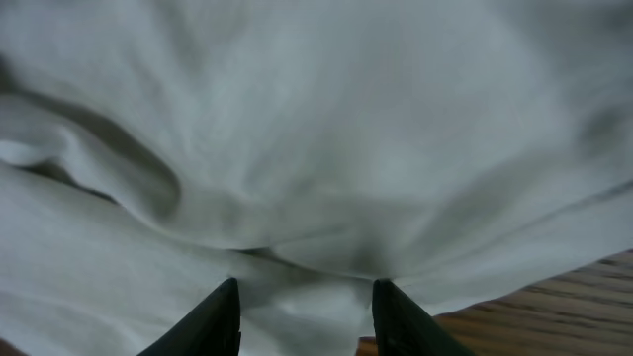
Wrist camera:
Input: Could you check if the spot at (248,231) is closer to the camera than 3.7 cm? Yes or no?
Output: No
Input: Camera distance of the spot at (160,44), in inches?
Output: Its depth is about 2.7 in.
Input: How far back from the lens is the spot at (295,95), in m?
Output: About 0.069 m from the camera.
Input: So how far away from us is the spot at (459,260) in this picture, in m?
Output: It's roughly 0.085 m from the lens.
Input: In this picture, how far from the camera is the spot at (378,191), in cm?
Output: That's 7.9 cm.
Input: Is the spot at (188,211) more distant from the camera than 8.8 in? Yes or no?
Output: No
